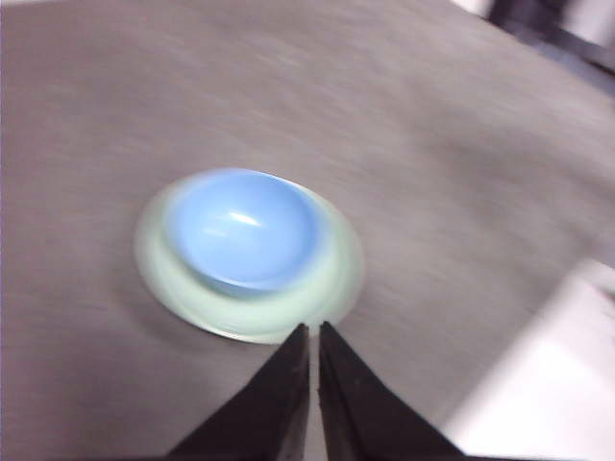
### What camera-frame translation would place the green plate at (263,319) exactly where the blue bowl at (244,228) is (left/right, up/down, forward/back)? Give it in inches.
1.1 inches to the left, 3.3 inches up, 2.5 inches forward

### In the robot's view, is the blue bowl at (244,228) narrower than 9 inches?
yes

